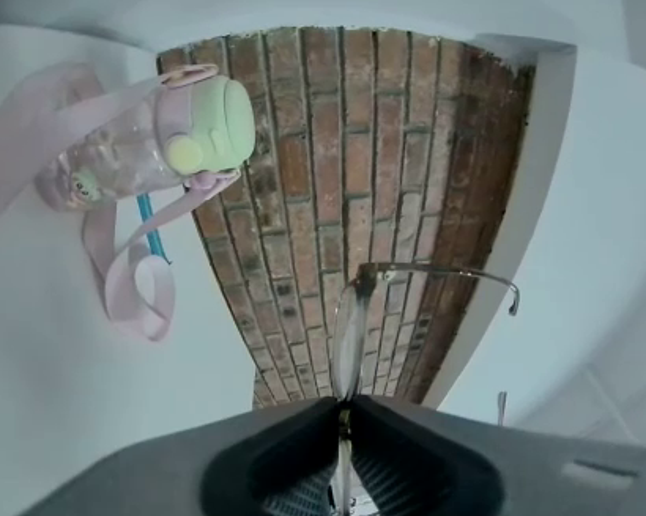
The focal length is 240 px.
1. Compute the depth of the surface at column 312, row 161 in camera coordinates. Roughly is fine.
Its depth is about 43 cm.
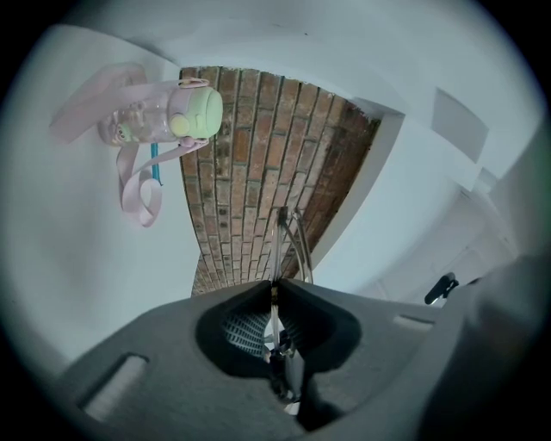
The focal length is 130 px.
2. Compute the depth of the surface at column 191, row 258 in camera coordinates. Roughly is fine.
Its depth is about 56 cm.
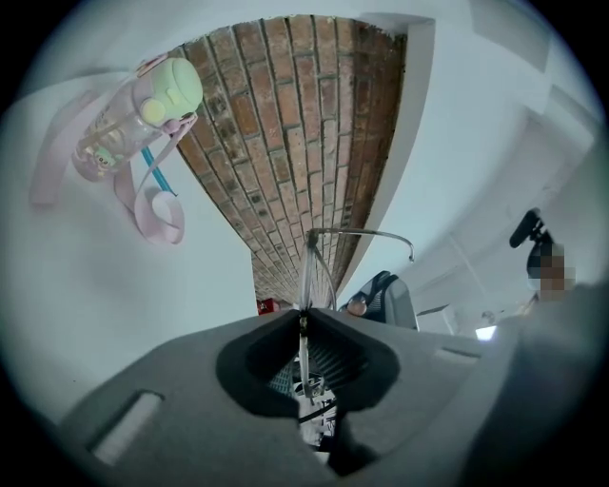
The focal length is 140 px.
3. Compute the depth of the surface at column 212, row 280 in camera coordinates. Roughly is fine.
Its depth is about 37 cm.
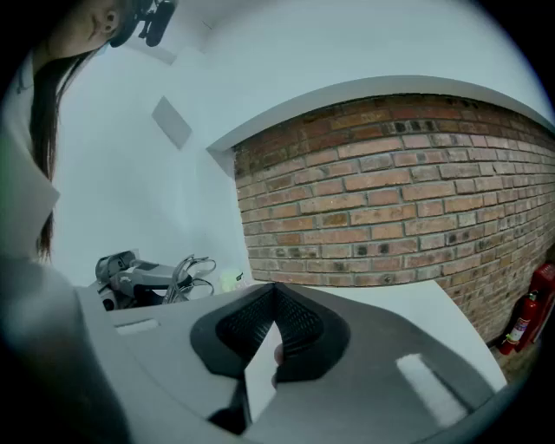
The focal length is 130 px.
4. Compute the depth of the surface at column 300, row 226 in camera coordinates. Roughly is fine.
Its depth is about 52 cm.
